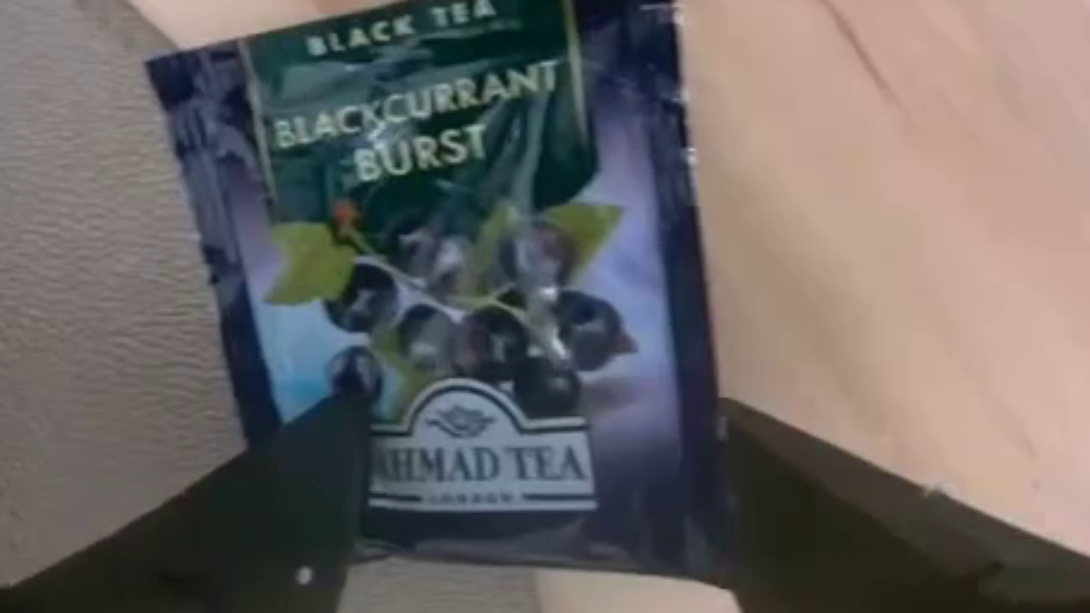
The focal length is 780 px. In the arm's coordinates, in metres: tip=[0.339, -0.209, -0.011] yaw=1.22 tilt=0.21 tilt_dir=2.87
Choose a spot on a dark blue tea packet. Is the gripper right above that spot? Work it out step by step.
Dark blue tea packet: pixel (468, 271)
Where the gripper would land: (539, 428)
Error right in the image ≈ -0.010 m
Error up in the image ≈ 0.024 m
Image right, in the arm's axes = (cos(yaw), sin(yaw)) = (cos(1.22), sin(1.22)) = (0.344, 0.939)
Image up, in the arm's axes = (-sin(yaw), cos(yaw)) = (-0.939, 0.344)
Move = error right × image right + error up × image up = -0.010 × (0.344, 0.939) + 0.024 × (-0.939, 0.344) = (-0.026, -0.001) m
Goal = tip + move = (0.339, -0.209) + (-0.026, -0.001) = (0.313, -0.210) m
Length of the move = √((-0.026)² + (-0.001)²) = 0.026 m
Lined up (within 0.02 m)? 0.026 ≥ 0.02, so no
